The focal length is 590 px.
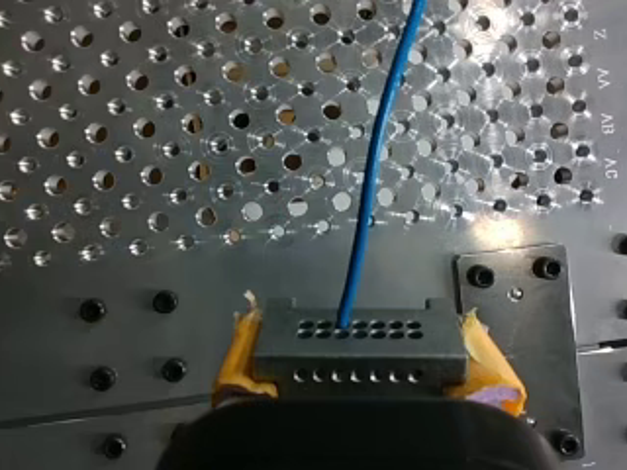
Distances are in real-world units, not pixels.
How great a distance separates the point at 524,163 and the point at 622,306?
8.1 centimetres

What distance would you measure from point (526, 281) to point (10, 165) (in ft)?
0.747

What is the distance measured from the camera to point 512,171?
261mm

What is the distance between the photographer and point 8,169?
0.847 ft

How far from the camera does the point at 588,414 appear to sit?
0.265 meters

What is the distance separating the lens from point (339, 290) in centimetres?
26.2

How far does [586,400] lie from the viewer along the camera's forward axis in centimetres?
26.5

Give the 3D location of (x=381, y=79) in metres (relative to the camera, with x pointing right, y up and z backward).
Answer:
(0.030, 0.068, -0.258)

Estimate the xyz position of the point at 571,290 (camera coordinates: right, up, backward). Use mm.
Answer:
(118, -26, -263)

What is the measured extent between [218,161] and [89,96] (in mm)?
59

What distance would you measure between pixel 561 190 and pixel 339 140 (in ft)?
0.337

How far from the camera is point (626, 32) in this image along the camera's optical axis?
259mm

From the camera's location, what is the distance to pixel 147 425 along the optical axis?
26.3cm

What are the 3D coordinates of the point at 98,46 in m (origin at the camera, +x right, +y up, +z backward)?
(-0.089, 0.079, -0.256)

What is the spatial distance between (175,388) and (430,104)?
0.552 ft

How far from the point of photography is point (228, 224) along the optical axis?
0.260 m

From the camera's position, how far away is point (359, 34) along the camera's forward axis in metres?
0.257

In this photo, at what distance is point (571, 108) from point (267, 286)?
15.7cm
